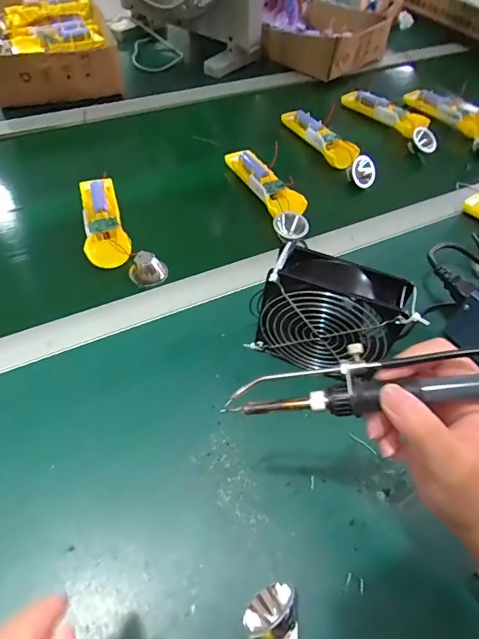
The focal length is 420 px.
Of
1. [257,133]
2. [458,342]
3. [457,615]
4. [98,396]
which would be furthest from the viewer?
[257,133]

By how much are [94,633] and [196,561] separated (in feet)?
0.270

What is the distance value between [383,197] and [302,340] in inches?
15.16

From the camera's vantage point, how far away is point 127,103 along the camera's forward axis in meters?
0.737

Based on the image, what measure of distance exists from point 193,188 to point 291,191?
2.041 feet

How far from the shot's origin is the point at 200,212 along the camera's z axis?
3.829ft

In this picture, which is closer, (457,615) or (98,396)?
(457,615)

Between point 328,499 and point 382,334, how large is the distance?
0.148 m

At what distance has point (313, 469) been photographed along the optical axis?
371mm

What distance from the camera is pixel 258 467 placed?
0.369 meters

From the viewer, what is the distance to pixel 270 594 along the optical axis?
303 mm

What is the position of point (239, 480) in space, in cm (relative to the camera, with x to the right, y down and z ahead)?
(0.0, 13.9, 36.3)

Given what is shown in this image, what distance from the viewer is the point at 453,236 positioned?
0.592 m

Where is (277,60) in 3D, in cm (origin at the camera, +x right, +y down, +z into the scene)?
(7.9, -53.5, 86.7)

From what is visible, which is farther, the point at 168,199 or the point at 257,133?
the point at 168,199

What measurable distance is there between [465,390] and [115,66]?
0.747 metres

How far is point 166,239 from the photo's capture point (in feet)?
4.217

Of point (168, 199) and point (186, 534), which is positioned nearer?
point (186, 534)

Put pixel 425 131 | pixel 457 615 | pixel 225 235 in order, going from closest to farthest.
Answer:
pixel 457 615, pixel 425 131, pixel 225 235

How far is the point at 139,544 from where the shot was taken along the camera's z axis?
33.0 centimetres

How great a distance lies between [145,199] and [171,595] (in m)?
1.094

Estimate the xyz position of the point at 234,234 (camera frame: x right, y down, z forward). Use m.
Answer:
(-0.012, -0.229, 1.130)

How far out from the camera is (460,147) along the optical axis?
0.720 meters
